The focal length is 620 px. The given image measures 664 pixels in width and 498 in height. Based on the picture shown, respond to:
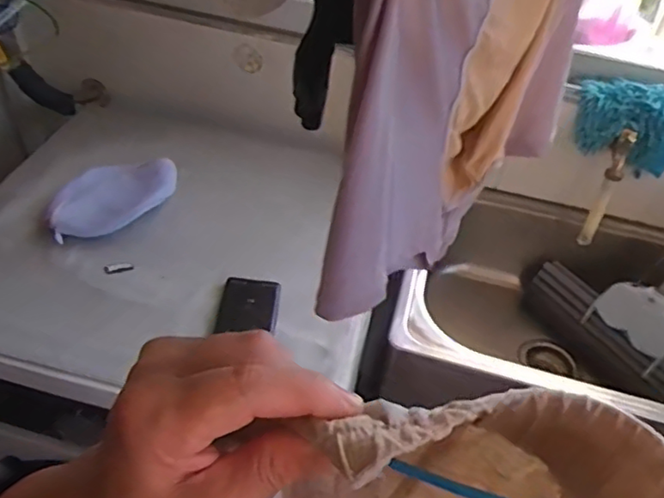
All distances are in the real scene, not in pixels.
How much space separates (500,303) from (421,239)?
777 mm

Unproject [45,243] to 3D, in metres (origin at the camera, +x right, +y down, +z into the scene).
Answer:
(-0.395, -0.008, 0.844)

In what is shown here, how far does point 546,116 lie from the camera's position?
0.541 m

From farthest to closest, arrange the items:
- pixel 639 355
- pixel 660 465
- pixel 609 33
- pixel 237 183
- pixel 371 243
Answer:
pixel 609 33
pixel 237 183
pixel 639 355
pixel 371 243
pixel 660 465

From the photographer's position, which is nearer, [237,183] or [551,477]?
[551,477]

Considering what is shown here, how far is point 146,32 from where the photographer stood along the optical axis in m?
1.062

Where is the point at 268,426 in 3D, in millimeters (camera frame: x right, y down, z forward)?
(-24, 67, 234)

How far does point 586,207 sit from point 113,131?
0.822 metres

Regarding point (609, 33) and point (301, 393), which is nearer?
point (301, 393)

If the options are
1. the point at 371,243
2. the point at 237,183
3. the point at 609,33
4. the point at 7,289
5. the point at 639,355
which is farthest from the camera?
the point at 609,33

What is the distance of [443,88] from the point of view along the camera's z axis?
0.436 meters

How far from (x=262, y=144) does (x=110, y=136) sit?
282 mm

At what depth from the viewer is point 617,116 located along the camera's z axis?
3.359 feet

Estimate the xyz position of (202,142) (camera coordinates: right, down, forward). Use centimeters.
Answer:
(-24.3, -19.8, 115.5)

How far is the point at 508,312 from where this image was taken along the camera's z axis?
48.56 inches

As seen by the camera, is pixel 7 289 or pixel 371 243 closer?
pixel 371 243

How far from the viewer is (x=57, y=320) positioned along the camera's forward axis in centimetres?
81.5

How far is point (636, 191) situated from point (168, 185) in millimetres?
793

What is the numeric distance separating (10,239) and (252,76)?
0.510 m

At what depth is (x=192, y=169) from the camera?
1152mm

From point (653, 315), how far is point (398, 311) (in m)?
0.445

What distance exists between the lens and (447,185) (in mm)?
532

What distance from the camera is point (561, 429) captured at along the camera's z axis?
0.709 feet
